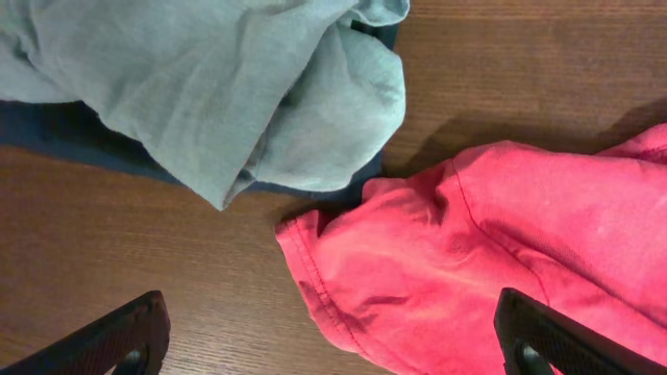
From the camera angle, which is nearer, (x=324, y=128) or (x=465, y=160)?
(x=324, y=128)

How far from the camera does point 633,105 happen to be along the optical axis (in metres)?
0.193

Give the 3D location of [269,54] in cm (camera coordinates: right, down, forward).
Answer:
(-2.4, -5.0, 12.5)

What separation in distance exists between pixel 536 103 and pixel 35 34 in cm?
25.0

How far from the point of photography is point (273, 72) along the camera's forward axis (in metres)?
0.125

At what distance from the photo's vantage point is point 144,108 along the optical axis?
0.129 metres

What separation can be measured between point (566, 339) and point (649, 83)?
0.204 meters

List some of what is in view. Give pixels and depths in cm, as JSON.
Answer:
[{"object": "grey-green garment", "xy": [210, 83], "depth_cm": 12.8}, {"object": "dark blue cloth", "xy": [63, 129], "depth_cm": 19.3}]

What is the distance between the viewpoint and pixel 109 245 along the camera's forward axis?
0.792 ft

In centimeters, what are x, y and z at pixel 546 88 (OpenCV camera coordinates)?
(12.7, -6.0, 20.0)

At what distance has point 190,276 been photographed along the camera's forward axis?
0.232m

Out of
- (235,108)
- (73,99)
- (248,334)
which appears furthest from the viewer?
(248,334)

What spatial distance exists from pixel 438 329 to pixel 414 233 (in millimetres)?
58

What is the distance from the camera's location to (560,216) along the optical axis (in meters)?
0.174

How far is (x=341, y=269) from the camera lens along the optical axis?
0.199m

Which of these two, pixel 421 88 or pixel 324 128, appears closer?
pixel 324 128

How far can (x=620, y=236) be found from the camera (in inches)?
6.68

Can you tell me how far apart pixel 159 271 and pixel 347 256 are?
0.449ft
